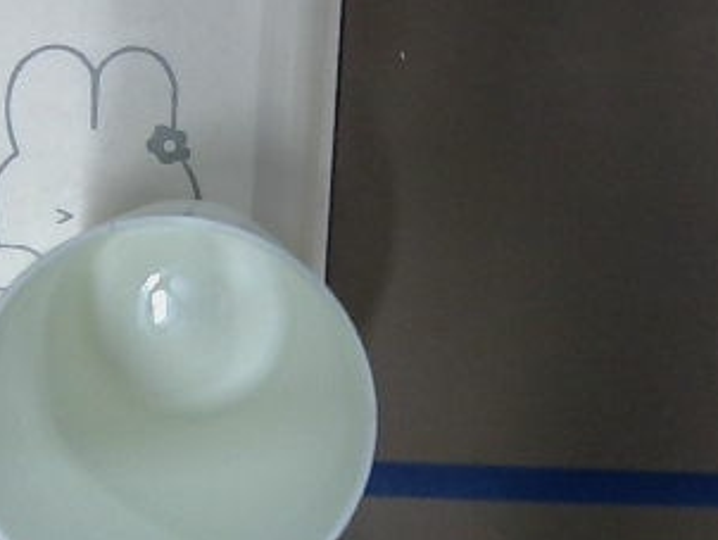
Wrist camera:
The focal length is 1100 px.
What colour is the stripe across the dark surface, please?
The stripe is blue.
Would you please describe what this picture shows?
A pale cup seen from above stands near a light surface with a line drawing of a bunny-like character, beside a dark brown surface crossed by a stripe.
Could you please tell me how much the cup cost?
The photo can't show that.
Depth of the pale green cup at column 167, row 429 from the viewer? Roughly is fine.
From the viewpoint of this photo, the pale green cup at column 167, row 429 is 10 inches away.
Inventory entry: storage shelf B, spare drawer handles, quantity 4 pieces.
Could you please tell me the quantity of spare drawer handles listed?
4 pieces
